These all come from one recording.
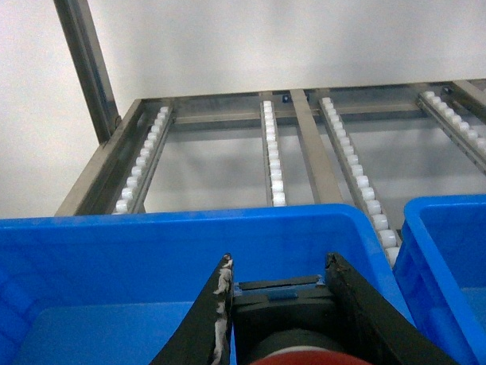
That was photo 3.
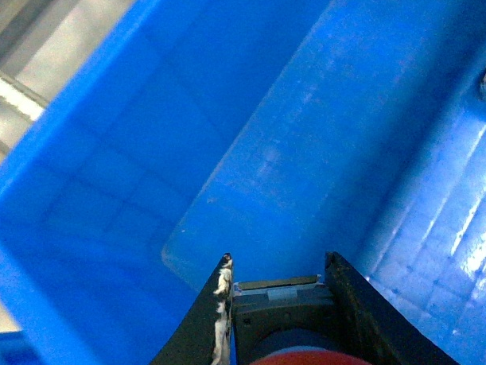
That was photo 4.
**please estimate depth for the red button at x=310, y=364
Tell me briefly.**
Maybe 0.054 metres.

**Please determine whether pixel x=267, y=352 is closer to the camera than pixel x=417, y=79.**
Yes

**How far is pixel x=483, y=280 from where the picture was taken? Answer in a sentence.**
I'd estimate 0.234 metres.

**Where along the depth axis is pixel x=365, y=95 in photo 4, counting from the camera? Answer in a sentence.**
Pixel x=365, y=95 in photo 4 sits about 0.318 metres away.

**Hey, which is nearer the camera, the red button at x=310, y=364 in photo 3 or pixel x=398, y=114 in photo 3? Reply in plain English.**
The red button at x=310, y=364 in photo 3, by the look of it.

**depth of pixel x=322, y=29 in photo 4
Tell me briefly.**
Roughly 0.358 metres from the viewpoint.

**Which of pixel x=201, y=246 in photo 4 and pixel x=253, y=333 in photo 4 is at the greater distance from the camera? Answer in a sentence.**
That's pixel x=201, y=246 in photo 4.

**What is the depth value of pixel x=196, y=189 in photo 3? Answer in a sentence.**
Pixel x=196, y=189 in photo 3 sits about 1.103 metres away.

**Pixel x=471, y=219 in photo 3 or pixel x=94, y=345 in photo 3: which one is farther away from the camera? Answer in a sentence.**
Pixel x=94, y=345 in photo 3, it's more distant.

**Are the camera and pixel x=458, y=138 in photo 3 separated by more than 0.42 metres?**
Yes

